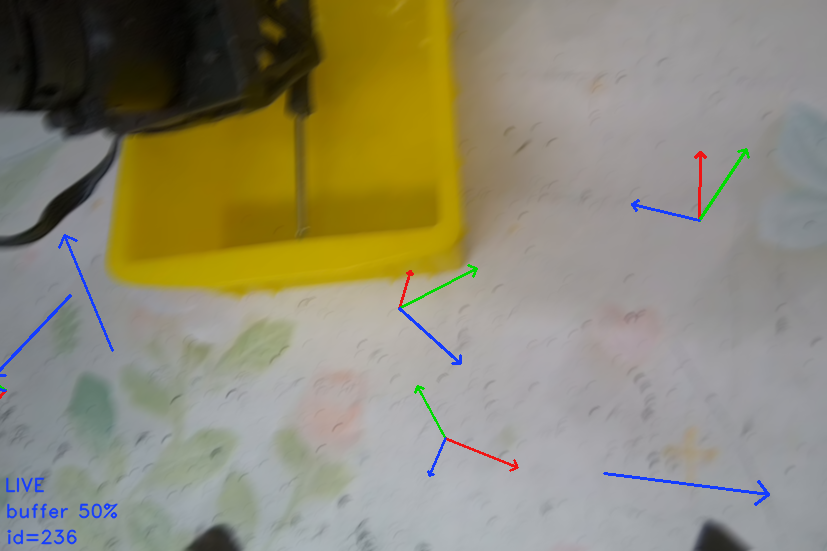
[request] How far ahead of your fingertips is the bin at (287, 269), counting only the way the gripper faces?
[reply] In the pointing direction, the distance still to close between the jaws and the bin at (287, 269) is 5.2 in.
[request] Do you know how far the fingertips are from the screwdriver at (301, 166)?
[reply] The straight-line distance between the gripper tips and the screwdriver at (301, 166) is 9.7 in.
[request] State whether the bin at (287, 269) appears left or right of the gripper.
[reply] Relative to my fingers, the bin at (287, 269) is on my left.
